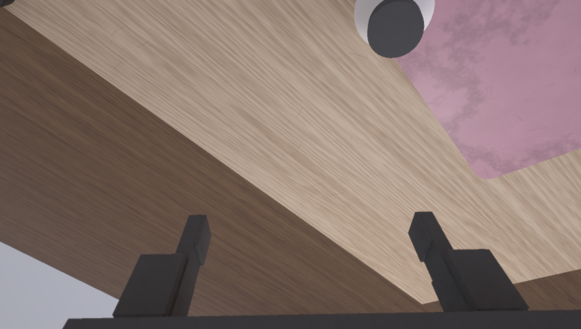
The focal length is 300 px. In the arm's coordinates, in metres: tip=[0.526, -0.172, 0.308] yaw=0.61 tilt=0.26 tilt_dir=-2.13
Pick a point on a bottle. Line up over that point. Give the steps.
Bottle: pixel (392, 24)
Spot straight below the gripper: (349, 45)
Gap right in the image ≈ 0.026 m
Gap up in the image ≈ 0.061 m
Image right, in the arm's axes = (cos(yaw), sin(yaw)) = (cos(0.61), sin(0.61)) = (0.820, 0.573)
Image up, in the arm's axes = (-sin(yaw), cos(yaw)) = (-0.573, 0.820)
Move = gap right × image right + gap up × image up = 0.026 × (0.820, 0.573) + 0.061 × (-0.573, 0.820) = (-0.014, 0.065) m
Goal = tip + move = (0.526, -0.172) + (-0.014, 0.065) = (0.512, -0.107) m
Length of the move = √((-0.014)² + 0.065²) = 0.066 m
Lined up before the move (within 0.02 m)? 0.066 ≥ 0.02, so no
